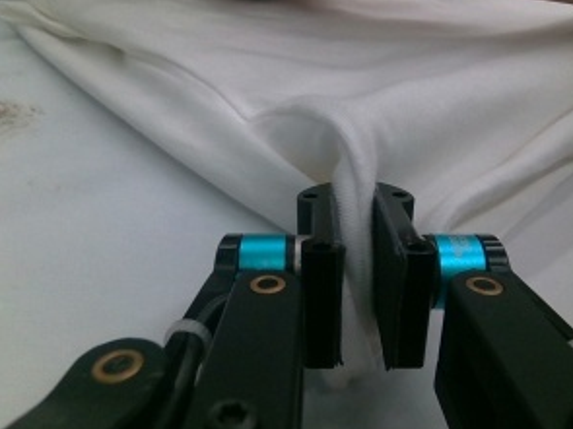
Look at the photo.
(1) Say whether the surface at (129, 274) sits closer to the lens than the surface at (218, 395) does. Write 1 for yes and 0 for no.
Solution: 0
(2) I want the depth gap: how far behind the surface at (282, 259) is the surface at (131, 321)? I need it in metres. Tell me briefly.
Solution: Estimated 0.020 m.
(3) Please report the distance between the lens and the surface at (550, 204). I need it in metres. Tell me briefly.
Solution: Roughly 0.131 m from the viewpoint.
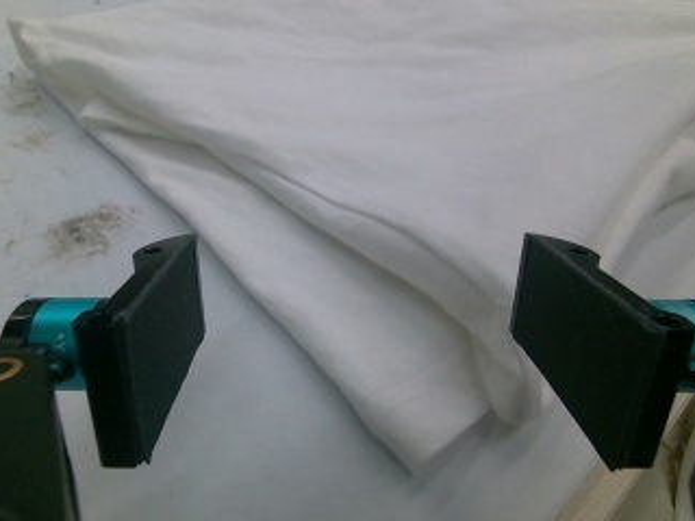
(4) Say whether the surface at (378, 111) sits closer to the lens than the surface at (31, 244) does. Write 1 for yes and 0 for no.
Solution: 0
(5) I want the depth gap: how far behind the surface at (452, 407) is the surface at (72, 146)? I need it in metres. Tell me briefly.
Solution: Estimated 0.076 m.
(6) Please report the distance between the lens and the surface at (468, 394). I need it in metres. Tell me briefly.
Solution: Roughly 0.137 m from the viewpoint.
